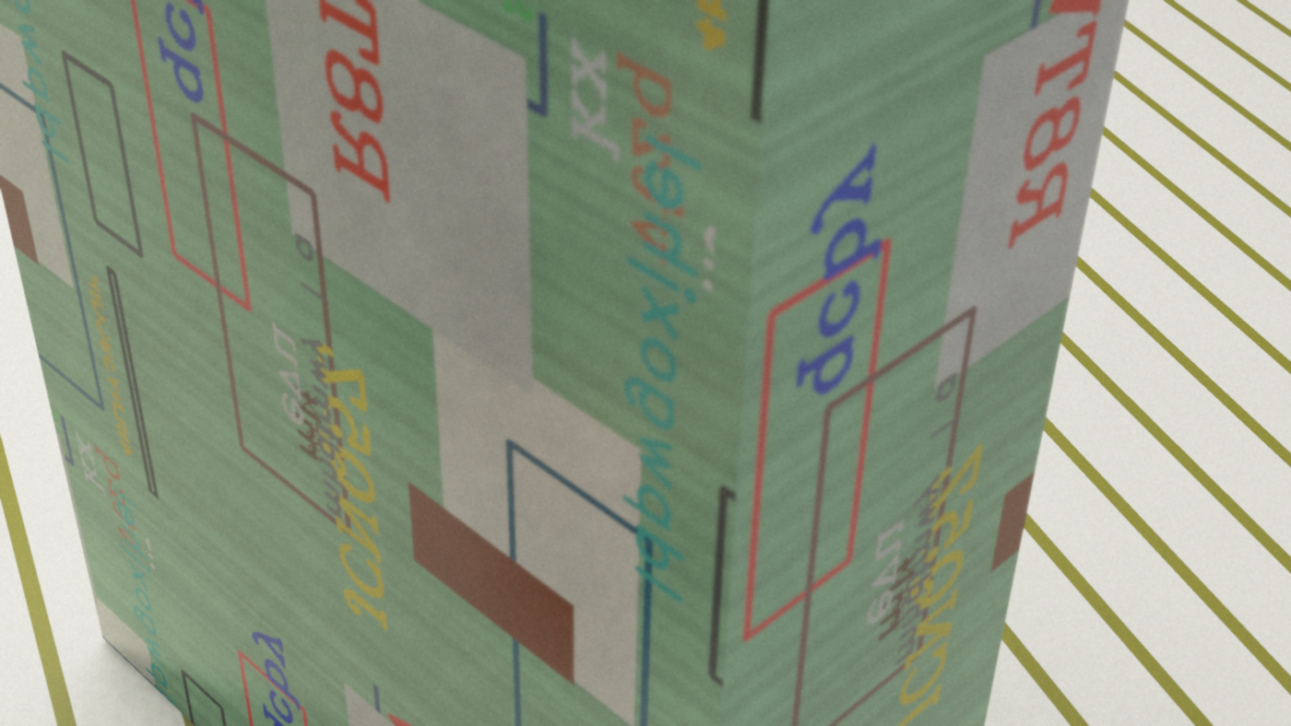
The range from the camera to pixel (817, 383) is 7.4 inches.
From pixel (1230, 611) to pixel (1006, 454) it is 6.2 inches.
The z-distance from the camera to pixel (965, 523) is 9.1 inches.
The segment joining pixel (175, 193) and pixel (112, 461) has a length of 3.0 inches.
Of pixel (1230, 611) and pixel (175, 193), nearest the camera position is pixel (175, 193).
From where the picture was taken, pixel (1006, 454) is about 9.1 inches away.
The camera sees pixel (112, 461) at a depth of 12.2 inches.
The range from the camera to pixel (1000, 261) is 8.0 inches.
